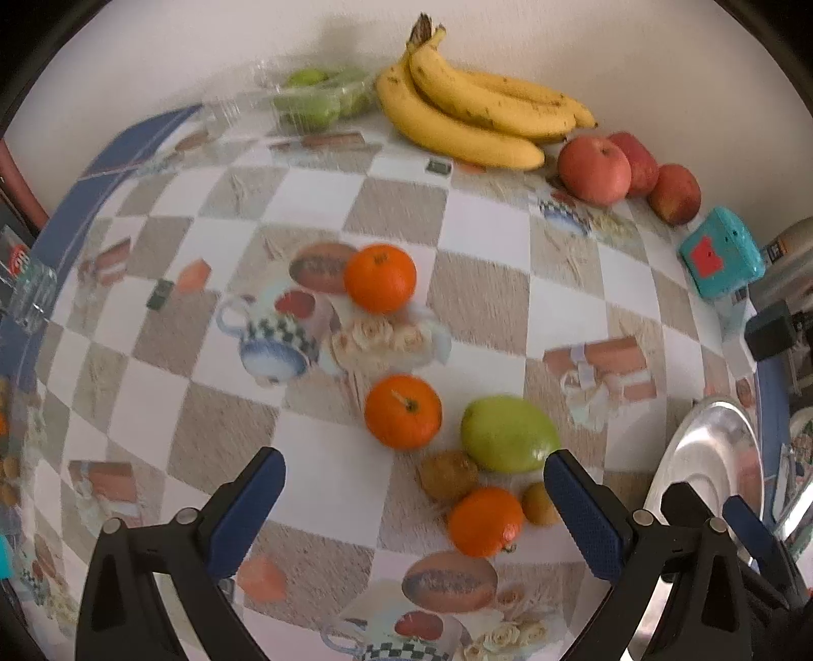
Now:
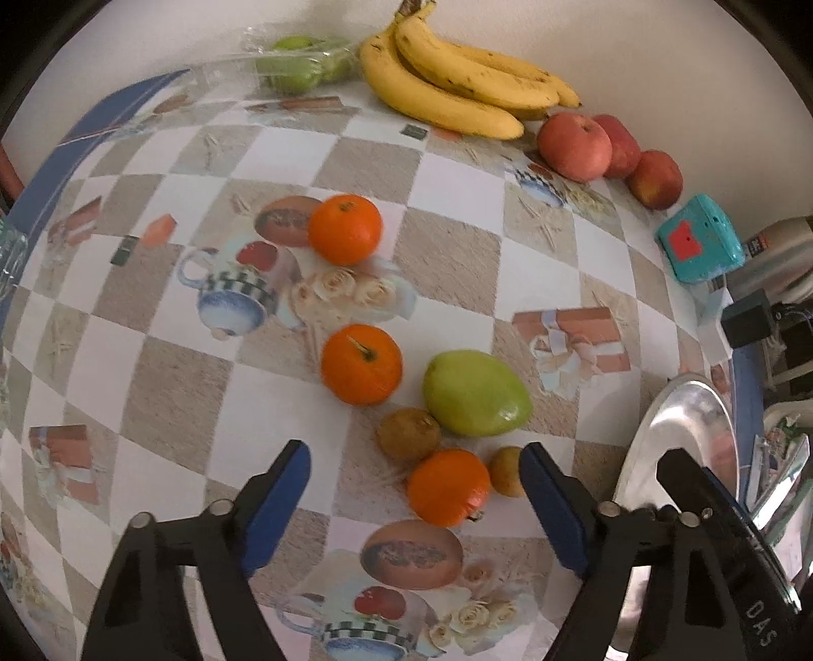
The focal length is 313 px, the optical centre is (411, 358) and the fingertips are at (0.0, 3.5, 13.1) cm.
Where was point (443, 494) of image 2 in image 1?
[479, 527]
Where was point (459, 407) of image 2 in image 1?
[495, 448]
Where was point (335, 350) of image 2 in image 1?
[379, 401]
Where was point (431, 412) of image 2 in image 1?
[469, 454]
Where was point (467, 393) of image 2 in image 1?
[502, 434]
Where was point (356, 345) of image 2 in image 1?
[399, 397]
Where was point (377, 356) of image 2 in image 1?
[418, 406]
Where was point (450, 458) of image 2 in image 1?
[487, 496]
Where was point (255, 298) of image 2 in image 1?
[296, 346]
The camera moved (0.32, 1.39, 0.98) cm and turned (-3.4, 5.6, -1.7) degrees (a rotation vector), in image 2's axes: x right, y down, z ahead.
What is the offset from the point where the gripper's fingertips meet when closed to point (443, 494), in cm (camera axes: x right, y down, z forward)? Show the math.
Same point in image 1: (479, 527)
Lens distortion: too large to triangulate
Estimated depth ~ 11.9 cm
Right of the camera ~ 1.3 cm
Down from the camera ~ 5.6 cm
From the fingertips = (right, down, depth) - fingertips = (1.3, 5.6, 11.9) - (0.0, 3.5, 13.1) = (1.3, 2.1, -1.2) cm
Between the fingers? maybe
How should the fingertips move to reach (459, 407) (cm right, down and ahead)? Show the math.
Same point in image 1: (495, 448)
Lens distortion: too large to triangulate
Estimated depth ~ 13.0 cm
Right of the camera = (x - centre x) * depth / focal length = (459 - 411) * 13.0 / 313 = 2.0 cm
Down from the camera = (y - centre y) * depth / focal length = (407 - 358) * 13.0 / 313 = 2.0 cm
From the fingertips = (right, down, depth) - fingertips = (2.0, 2.0, 13.0) - (0.0, 3.5, 13.1) = (2.0, -1.5, -0.1) cm
Between the fingers? maybe
